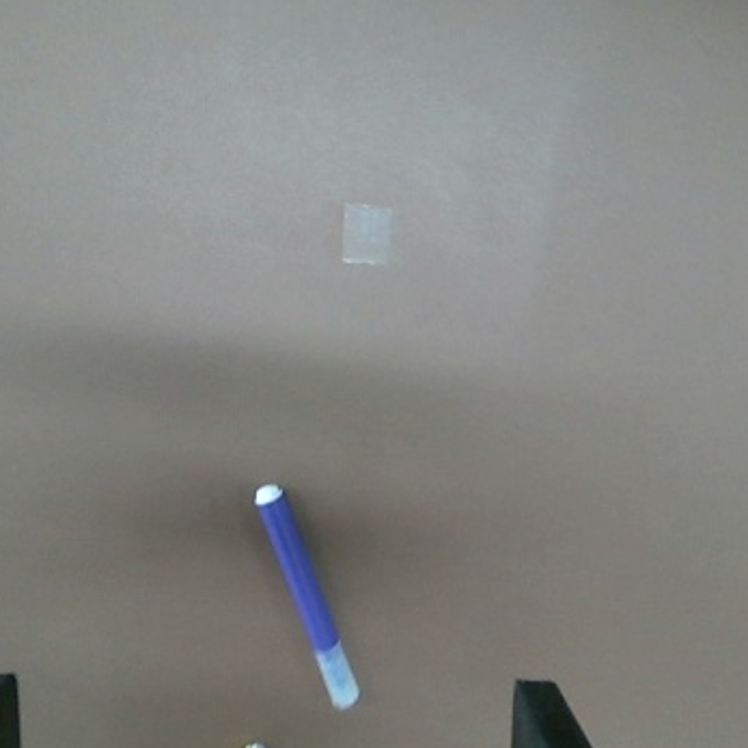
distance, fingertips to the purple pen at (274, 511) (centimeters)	28.4
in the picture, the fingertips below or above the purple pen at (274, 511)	below
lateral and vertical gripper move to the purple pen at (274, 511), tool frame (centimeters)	left: 1.5 and down: 3.2
